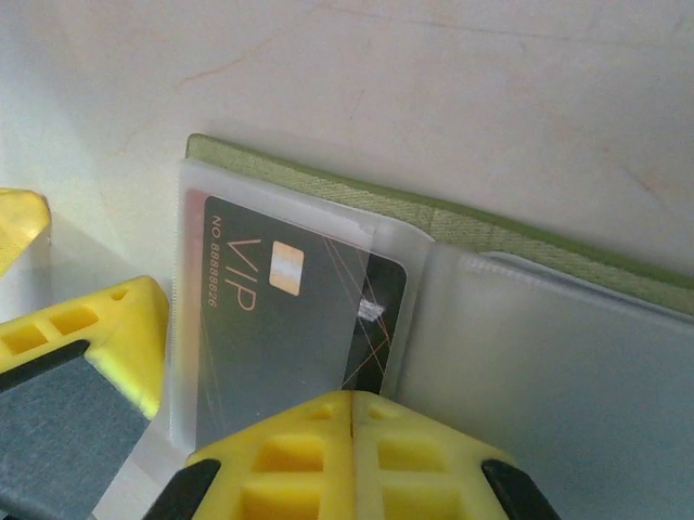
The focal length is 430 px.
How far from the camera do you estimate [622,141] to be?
67 mm

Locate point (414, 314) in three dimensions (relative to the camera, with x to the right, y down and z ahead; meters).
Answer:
(0.015, 0.012, 0.091)

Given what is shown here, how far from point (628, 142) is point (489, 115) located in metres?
0.023

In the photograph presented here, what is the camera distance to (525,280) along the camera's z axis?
0.254 ft

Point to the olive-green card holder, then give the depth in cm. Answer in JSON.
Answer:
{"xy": [325, 186], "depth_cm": 9.9}

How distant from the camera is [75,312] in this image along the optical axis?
0.117 metres

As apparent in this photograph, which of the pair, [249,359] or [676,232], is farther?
[249,359]

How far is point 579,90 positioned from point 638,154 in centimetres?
1.4

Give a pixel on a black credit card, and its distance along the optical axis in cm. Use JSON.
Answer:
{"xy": [271, 314], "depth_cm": 11.3}

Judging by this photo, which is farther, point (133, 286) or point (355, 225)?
point (133, 286)

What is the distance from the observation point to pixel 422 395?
0.311ft

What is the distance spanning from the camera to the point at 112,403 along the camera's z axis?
0.112 m

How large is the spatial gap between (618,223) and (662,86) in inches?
0.83

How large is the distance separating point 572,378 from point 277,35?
0.315 ft

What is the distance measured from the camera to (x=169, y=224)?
5.48 inches

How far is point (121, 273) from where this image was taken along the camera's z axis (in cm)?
16.5

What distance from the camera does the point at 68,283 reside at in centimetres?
19.5

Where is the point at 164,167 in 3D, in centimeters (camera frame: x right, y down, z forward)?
(-5.7, -2.9, 13.4)

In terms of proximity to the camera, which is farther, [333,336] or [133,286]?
[133,286]
